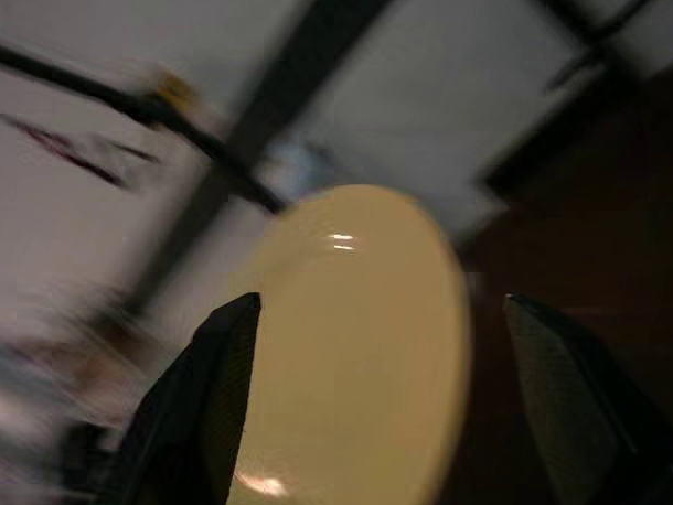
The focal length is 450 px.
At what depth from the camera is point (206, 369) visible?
0.251 ft

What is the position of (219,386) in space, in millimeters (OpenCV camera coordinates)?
(-20, 23, 77)

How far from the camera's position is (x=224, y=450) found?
79 millimetres

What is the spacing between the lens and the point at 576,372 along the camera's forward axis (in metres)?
0.08

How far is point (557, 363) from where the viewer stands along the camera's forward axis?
0.272 ft

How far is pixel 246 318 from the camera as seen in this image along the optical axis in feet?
0.31

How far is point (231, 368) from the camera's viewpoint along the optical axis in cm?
8.3

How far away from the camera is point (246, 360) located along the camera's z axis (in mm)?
94

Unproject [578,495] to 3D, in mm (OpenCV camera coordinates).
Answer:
(40, 40, 74)

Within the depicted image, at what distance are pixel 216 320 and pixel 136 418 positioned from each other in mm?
25

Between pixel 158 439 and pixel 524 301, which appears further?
pixel 524 301

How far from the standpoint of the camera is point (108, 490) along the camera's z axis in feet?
0.20

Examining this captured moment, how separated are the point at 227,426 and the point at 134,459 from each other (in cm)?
2.0
